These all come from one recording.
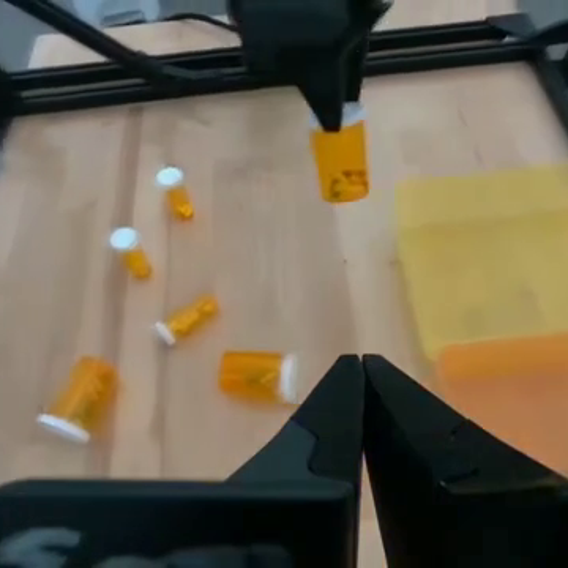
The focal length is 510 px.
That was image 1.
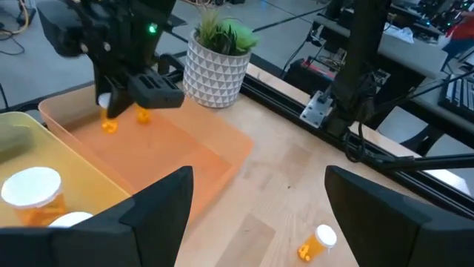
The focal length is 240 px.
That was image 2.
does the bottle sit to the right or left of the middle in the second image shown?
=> right
